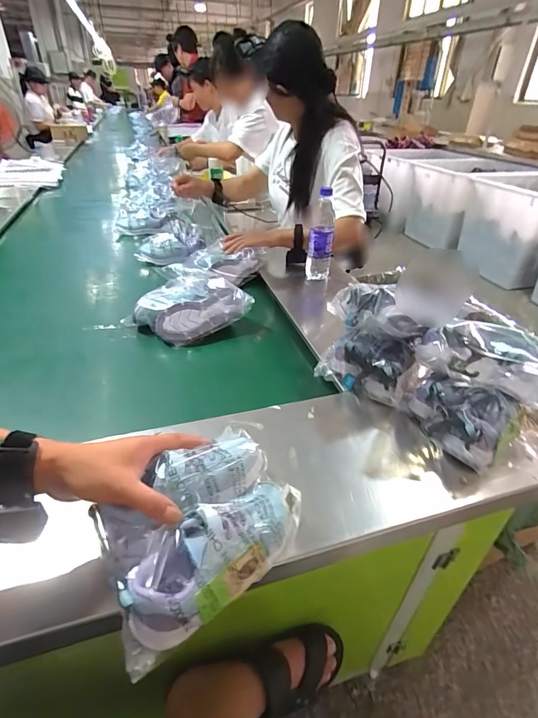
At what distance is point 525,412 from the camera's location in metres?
0.550

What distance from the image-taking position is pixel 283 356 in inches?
32.22

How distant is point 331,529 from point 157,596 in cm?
20.9

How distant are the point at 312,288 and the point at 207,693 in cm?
89.2

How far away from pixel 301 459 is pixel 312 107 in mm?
1035

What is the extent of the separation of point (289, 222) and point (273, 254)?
216mm

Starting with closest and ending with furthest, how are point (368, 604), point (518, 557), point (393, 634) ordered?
point (368, 604) < point (393, 634) < point (518, 557)

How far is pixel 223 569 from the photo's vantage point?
13.71 inches

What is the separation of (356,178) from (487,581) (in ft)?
3.988

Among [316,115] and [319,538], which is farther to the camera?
[316,115]

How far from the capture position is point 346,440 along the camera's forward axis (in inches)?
22.33

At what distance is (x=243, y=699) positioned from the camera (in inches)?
19.13

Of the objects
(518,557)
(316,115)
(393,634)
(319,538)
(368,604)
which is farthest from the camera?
(316,115)

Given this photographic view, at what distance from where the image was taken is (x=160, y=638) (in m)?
0.337

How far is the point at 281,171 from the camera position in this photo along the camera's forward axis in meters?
1.301

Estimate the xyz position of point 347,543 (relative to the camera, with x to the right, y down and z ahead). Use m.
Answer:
(0.089, 0.211, 0.435)

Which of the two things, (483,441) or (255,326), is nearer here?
(483,441)

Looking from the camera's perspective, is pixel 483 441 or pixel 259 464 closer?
pixel 259 464

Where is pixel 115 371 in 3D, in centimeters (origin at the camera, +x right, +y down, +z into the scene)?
(-31.2, 2.6, 77.3)

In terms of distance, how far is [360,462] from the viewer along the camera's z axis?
0.536 meters

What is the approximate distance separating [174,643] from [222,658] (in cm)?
26.1

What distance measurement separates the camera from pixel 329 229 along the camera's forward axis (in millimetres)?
999

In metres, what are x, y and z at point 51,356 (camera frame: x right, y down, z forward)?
(-0.446, -0.005, 0.784)
